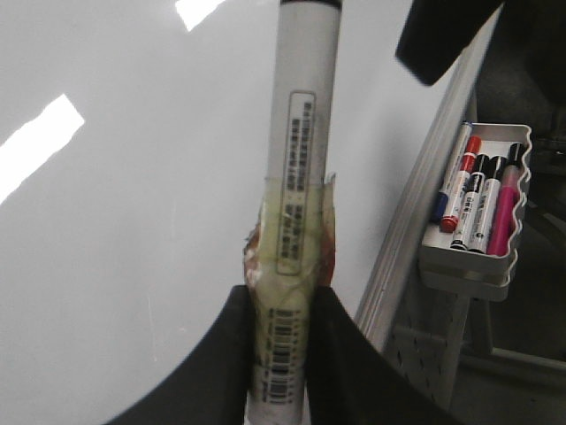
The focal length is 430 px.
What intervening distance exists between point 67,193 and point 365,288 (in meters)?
0.15

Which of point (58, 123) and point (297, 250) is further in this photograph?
point (58, 123)

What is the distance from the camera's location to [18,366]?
0.15m

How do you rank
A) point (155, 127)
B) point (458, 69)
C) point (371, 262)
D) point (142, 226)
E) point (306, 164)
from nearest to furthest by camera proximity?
1. point (306, 164)
2. point (142, 226)
3. point (155, 127)
4. point (371, 262)
5. point (458, 69)

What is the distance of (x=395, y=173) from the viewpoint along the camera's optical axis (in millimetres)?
278

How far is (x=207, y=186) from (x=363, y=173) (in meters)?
0.10

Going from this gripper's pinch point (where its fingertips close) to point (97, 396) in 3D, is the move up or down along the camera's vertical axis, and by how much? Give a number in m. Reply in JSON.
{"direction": "down", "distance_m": 0.037}

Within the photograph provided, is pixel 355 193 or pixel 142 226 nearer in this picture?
pixel 142 226

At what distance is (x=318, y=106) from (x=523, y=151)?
0.50 m

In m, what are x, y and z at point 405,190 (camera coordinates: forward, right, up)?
(0.275, 0.077, 0.003)

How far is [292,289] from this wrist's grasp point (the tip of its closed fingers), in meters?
0.03

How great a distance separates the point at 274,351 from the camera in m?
0.10

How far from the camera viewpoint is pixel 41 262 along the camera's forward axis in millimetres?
165

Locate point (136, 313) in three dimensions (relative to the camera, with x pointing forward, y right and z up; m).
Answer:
(0.170, -0.057, -0.046)

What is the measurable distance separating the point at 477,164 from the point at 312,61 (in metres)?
0.47

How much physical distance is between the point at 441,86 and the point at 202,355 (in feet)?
1.05

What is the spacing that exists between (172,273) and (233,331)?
0.330 ft

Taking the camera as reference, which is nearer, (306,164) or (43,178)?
(306,164)

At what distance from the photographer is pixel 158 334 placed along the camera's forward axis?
0.557 ft

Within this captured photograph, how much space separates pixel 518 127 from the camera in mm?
529

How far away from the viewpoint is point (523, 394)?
100.8cm

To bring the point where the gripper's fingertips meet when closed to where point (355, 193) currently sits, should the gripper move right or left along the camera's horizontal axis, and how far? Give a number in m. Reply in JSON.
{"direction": "right", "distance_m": 0.042}

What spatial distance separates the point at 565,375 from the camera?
0.95 m

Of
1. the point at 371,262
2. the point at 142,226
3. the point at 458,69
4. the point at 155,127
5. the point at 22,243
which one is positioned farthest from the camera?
the point at 458,69

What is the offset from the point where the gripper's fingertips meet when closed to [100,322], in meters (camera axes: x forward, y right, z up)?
(0.048, -0.068, -0.015)

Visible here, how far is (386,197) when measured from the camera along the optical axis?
266 mm

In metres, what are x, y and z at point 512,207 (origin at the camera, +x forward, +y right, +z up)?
(0.451, 0.235, -0.013)
